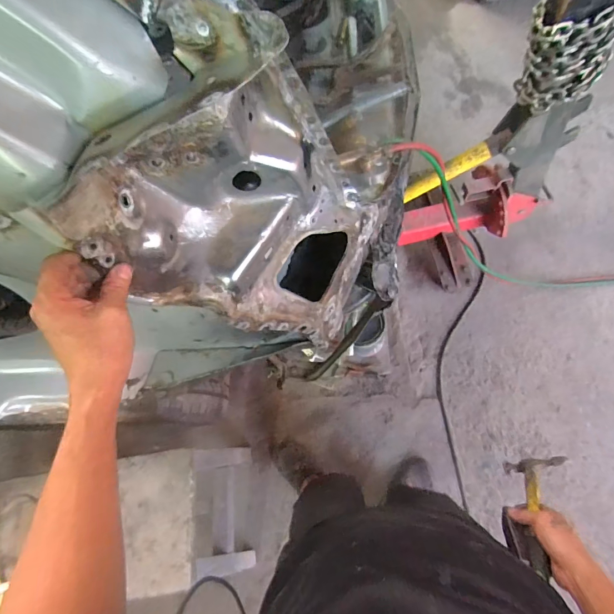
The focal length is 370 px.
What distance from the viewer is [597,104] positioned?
1579 millimetres

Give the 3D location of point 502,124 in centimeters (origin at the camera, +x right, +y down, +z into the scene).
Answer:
(57.0, -53.2, 102.0)

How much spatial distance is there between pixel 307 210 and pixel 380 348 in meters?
0.94

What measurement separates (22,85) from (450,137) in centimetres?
170.6

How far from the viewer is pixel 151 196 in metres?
0.40

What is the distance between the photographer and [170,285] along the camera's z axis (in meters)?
0.42

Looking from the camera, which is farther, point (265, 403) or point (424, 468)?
point (265, 403)

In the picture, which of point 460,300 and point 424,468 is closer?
point 424,468

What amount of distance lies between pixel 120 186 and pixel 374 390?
1158 mm

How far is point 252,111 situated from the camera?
0.40m

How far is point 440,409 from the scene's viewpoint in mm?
1283

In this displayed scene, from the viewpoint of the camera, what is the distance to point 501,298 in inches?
53.52

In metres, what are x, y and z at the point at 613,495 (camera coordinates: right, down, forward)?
(0.975, 0.597, 1.137)

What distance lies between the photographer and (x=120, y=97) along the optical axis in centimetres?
31.1

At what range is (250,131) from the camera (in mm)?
402

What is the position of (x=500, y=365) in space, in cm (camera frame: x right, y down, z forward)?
(70.1, 21.0, 129.3)

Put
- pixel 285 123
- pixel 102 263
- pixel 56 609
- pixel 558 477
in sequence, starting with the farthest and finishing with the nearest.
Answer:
pixel 558 477 > pixel 285 123 > pixel 102 263 > pixel 56 609

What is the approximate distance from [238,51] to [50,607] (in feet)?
1.45

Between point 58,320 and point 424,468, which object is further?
point 424,468

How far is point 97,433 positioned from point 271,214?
0.997 ft

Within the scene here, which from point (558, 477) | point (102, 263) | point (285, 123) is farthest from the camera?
point (558, 477)

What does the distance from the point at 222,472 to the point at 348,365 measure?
1.775 feet

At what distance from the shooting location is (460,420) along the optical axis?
127.0 centimetres
